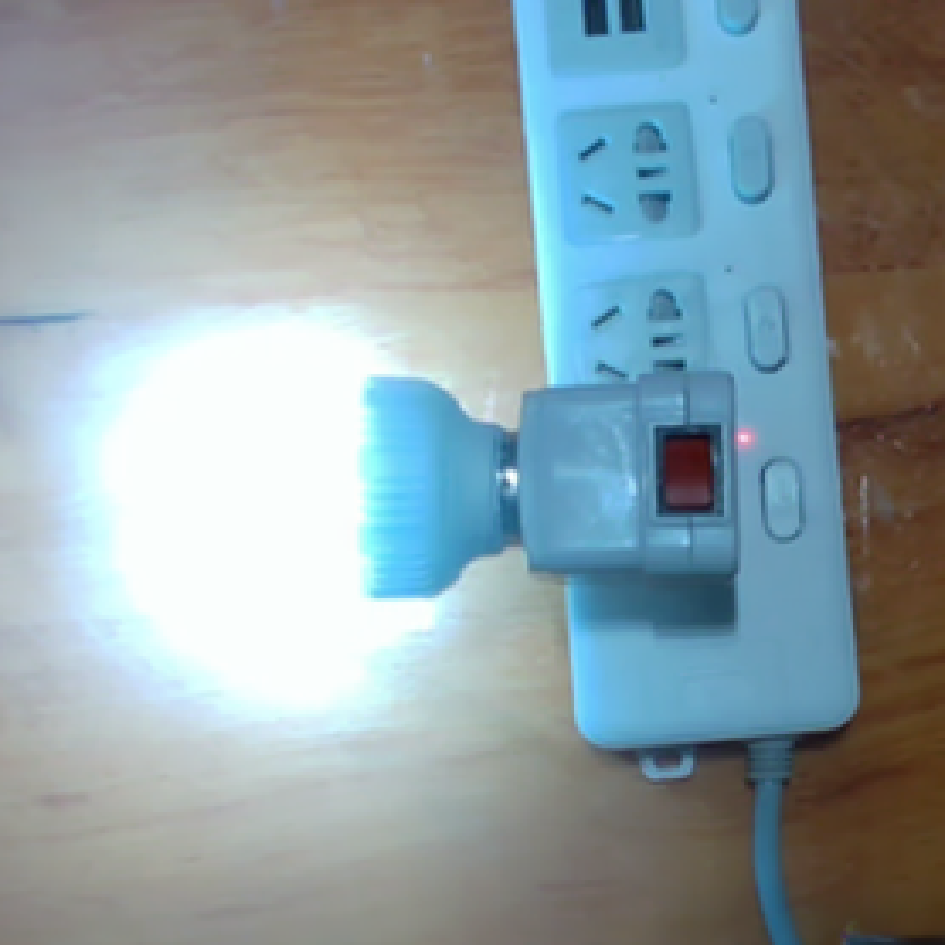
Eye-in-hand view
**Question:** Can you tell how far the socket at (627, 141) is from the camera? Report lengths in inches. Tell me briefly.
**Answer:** Around 14.9 inches.

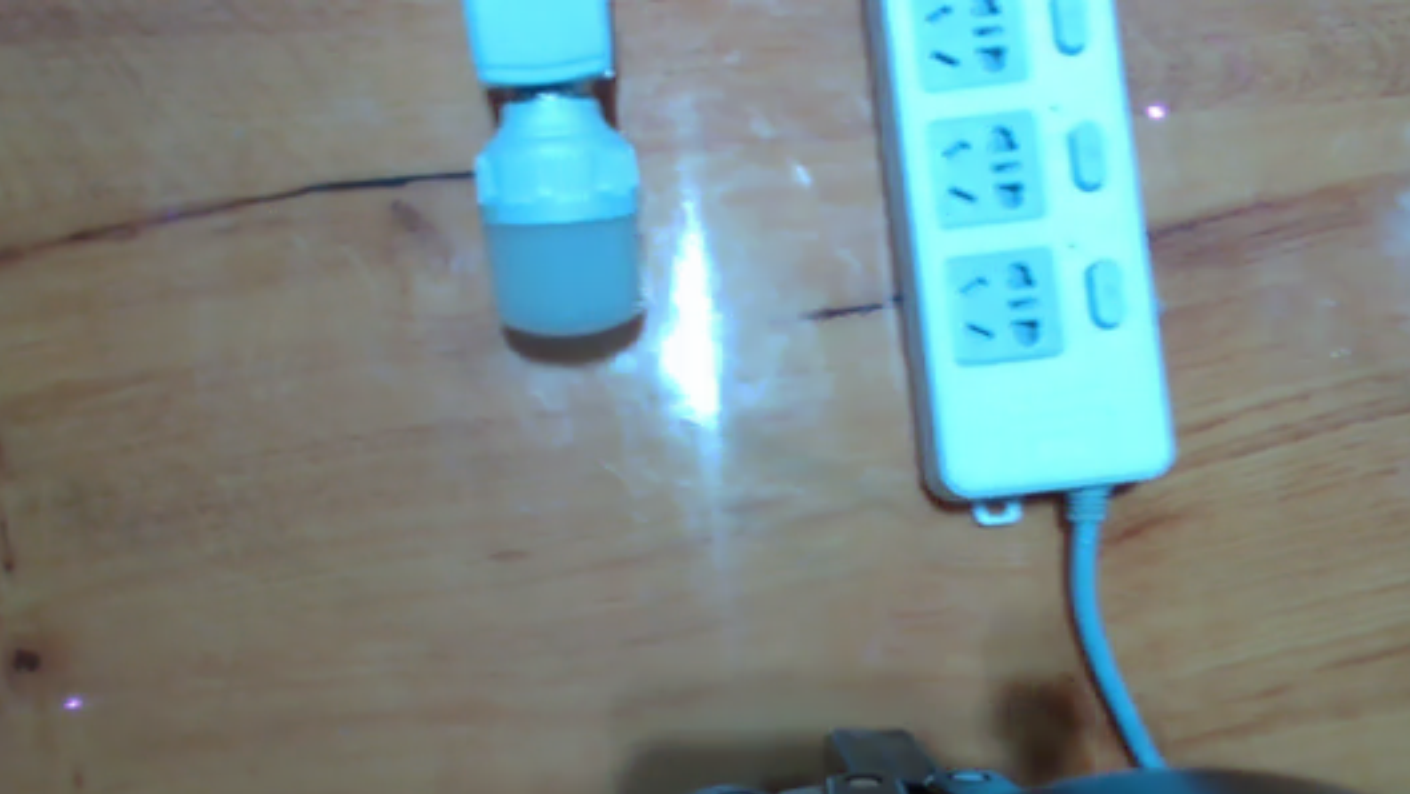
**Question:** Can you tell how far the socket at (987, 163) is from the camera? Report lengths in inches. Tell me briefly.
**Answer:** Around 14.5 inches.

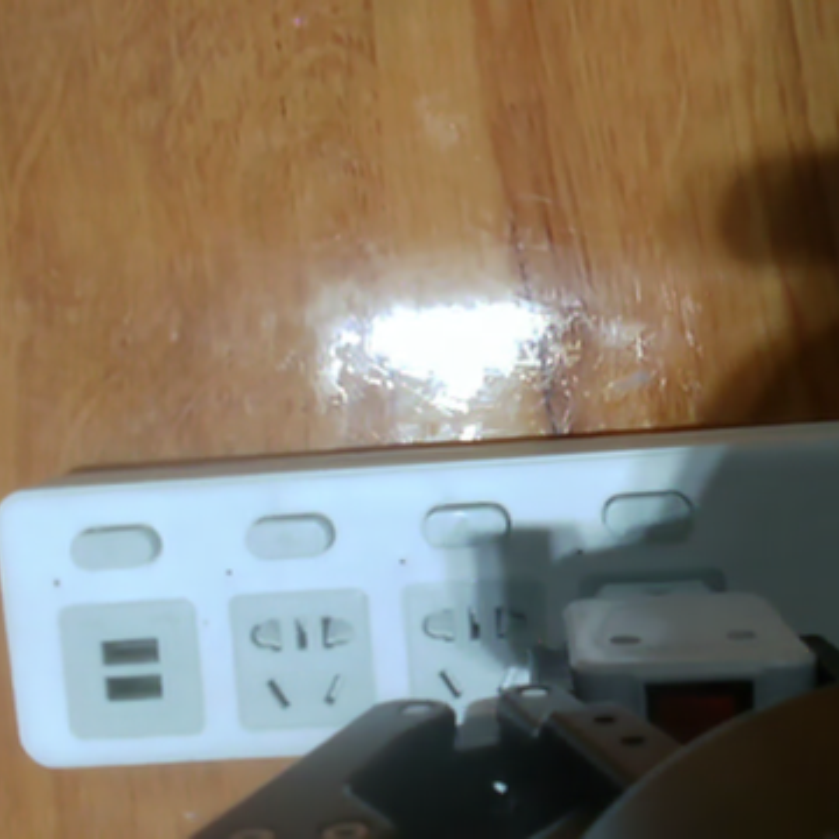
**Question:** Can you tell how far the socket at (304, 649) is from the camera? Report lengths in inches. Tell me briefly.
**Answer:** Around 9.9 inches.

